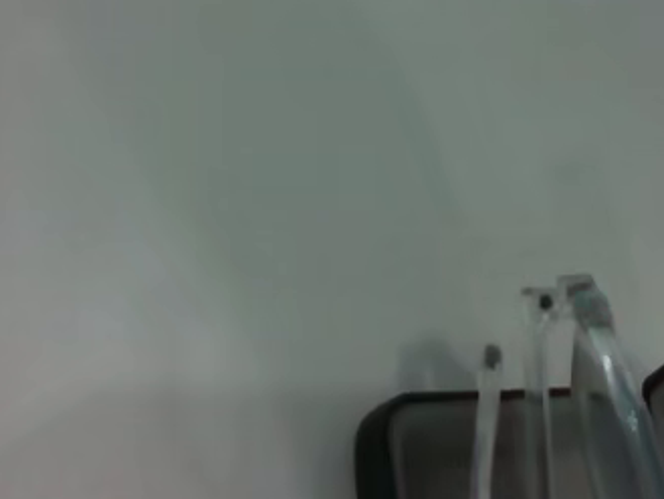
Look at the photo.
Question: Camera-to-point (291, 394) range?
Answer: Close to 10.0 inches.

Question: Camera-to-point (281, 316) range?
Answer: Close to 10.2 inches.

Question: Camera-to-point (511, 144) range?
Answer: Close to 11.6 inches.

